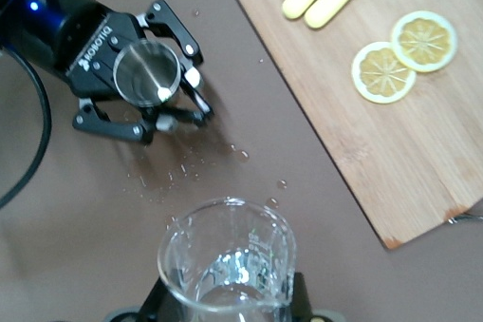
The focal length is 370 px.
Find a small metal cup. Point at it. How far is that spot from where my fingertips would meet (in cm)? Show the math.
Where the fingertips would meet: at (234, 292), depth ≈ 16.4 cm
Small metal cup: at (147, 66), depth ≈ 25.1 cm
Forward = object depth - fingertip depth = 25.1 - 16.4 = 8.7 cm
Right of the fingertips ≈ -6.5 cm
Down from the fingertips ≈ -12.2 cm
Total distance = √(forward² + right² + down²) = √(8.7² + (-6.5)² + (-12.2)²) = 16.3 cm
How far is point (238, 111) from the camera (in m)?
0.389
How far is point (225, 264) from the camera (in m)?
0.162
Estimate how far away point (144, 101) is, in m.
0.250
